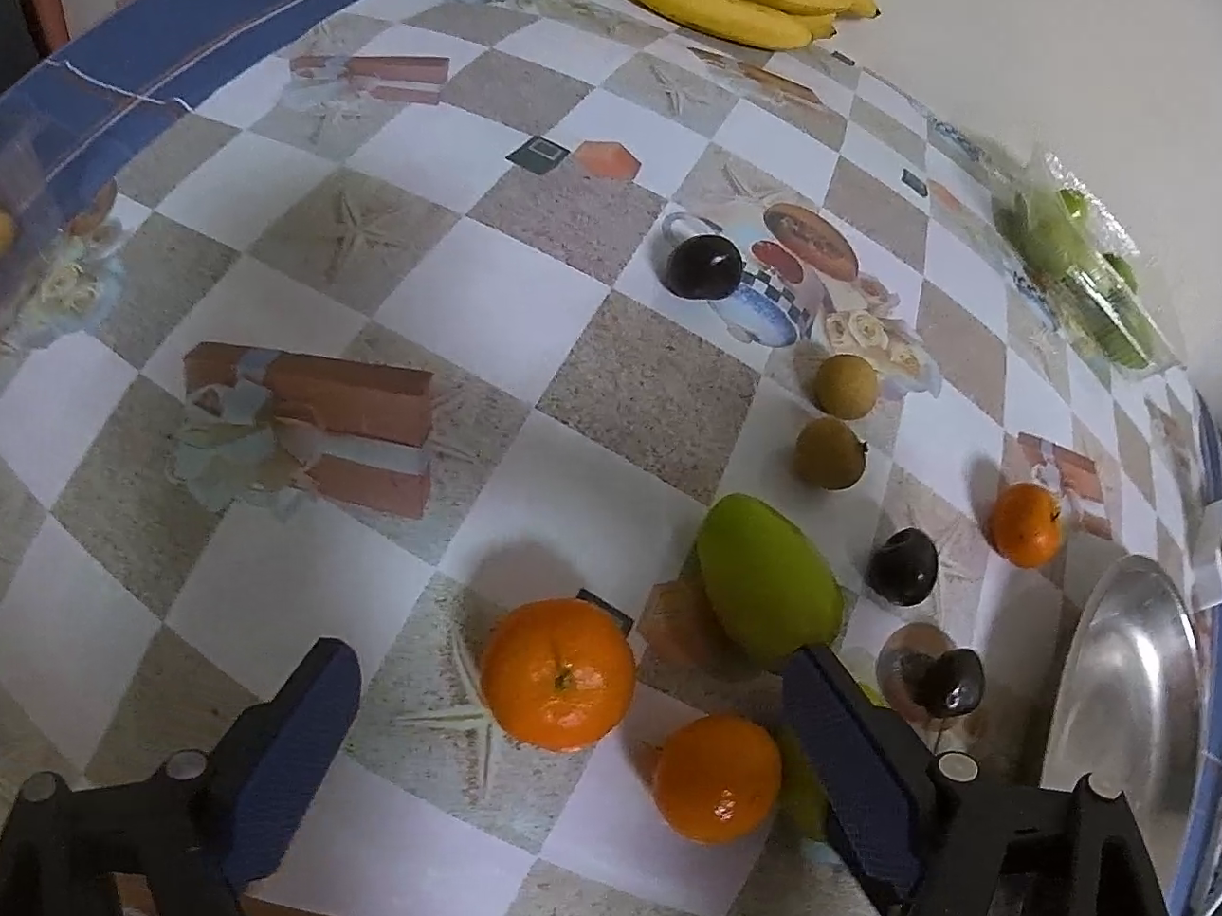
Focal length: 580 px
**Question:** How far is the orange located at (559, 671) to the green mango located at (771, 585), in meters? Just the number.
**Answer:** 0.063

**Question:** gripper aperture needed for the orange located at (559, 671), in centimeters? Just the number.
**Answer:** 3.8

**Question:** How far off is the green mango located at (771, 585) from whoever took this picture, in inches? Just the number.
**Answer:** 6.0

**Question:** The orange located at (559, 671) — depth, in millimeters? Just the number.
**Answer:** 133

